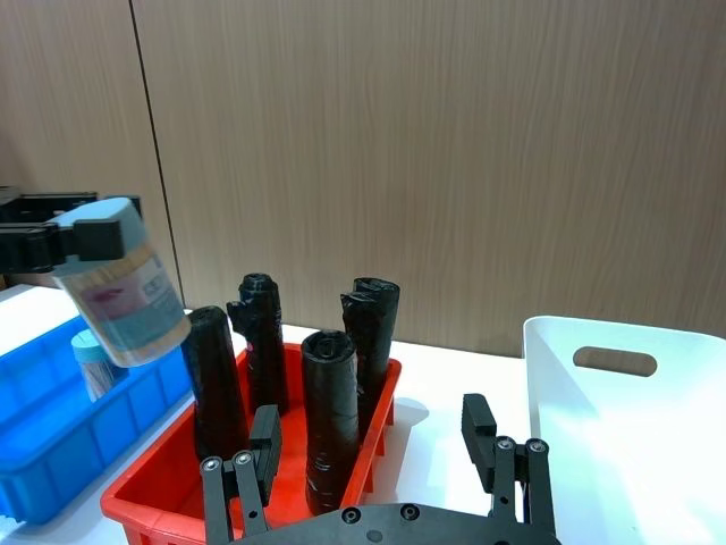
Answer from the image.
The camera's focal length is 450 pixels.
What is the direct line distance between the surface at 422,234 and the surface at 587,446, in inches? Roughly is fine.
around 12 inches
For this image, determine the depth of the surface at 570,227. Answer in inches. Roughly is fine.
around 21 inches
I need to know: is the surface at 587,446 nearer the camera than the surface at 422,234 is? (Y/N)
Y
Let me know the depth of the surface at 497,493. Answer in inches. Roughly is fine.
around 5 inches
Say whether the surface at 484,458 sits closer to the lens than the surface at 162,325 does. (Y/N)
Y
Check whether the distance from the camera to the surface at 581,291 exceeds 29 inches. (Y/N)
N
